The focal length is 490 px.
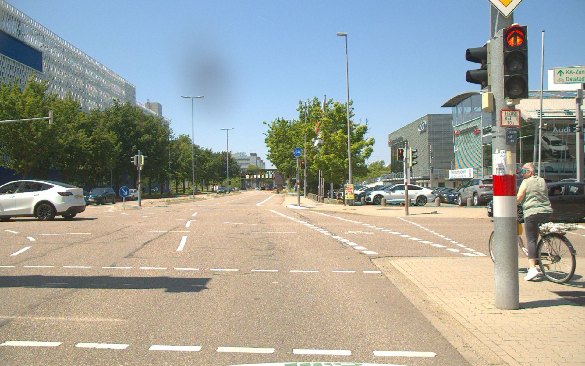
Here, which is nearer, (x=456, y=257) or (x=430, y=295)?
(x=430, y=295)

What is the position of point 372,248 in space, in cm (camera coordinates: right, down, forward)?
(173, 149, 1127)

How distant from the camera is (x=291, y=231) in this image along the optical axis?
581 inches

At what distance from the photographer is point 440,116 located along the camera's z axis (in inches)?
2979

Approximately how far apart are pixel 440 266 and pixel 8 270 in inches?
293

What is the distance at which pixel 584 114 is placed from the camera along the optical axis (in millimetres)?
41792

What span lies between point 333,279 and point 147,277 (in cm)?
294

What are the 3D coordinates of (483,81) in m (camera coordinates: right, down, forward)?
(2.44, -1.22, 6.45)

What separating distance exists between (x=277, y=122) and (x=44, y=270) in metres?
58.4

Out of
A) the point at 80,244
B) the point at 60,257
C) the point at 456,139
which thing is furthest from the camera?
the point at 456,139

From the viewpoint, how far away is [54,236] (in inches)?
549

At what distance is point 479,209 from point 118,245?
1788cm

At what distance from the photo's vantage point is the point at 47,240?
42.3 feet

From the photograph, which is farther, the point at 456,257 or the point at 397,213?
the point at 397,213

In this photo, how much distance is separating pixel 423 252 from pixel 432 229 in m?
5.08

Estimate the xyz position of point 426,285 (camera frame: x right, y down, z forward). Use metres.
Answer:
(1.89, 1.48, 7.23)

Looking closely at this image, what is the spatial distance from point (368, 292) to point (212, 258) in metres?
3.83

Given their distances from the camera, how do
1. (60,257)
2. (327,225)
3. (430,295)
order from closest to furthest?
(430,295), (60,257), (327,225)

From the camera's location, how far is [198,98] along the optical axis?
50988 mm

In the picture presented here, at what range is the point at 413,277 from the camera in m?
7.92

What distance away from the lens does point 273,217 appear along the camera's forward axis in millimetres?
21523

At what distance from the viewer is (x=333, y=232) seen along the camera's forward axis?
48.0ft
